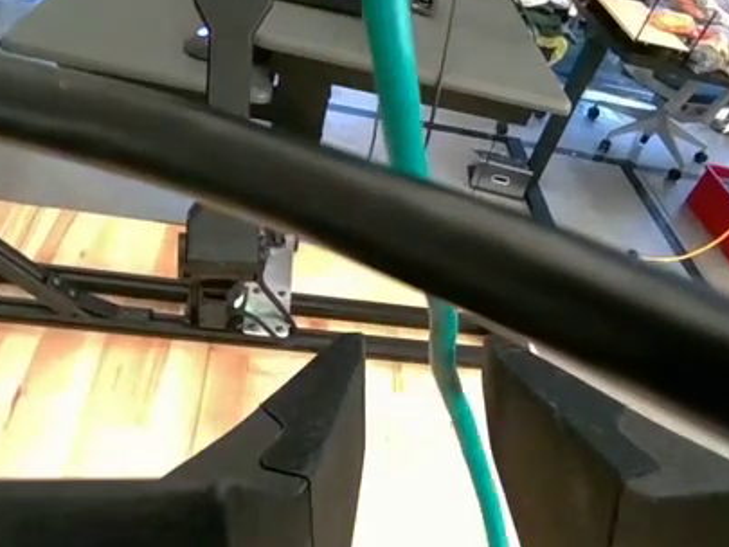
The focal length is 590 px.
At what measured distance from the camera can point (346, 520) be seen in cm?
8.3

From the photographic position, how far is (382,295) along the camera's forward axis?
75.5 cm

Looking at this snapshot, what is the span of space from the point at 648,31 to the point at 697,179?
1496mm

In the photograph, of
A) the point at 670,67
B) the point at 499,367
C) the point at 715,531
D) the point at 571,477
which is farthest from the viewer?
the point at 670,67

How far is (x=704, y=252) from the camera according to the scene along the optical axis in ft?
8.43

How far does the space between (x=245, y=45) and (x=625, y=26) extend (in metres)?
1.82

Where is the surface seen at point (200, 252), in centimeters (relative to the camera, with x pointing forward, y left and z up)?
(53.4, 14.9, 1.9)

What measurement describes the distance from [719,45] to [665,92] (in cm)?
107.6

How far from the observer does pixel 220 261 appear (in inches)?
21.17

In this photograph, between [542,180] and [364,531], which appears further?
[542,180]

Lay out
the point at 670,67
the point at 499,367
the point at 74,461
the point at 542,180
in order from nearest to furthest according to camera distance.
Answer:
1. the point at 499,367
2. the point at 74,461
3. the point at 670,67
4. the point at 542,180

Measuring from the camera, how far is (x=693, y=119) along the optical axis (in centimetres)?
299.5

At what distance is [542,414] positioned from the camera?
76 millimetres

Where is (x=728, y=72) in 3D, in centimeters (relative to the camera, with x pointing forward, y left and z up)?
(189.1, -121.9, 67.2)

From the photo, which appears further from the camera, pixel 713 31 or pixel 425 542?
pixel 713 31

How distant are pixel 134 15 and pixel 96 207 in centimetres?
114.0

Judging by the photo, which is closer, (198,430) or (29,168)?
(198,430)

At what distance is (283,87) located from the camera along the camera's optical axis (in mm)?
817

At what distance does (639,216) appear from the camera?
8.798ft

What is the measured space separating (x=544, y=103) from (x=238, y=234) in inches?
20.09

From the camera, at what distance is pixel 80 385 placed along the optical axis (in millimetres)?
583

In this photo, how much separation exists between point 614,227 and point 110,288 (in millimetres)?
2383

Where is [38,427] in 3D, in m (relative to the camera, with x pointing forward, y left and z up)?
(0.544, 0.302, -0.143)
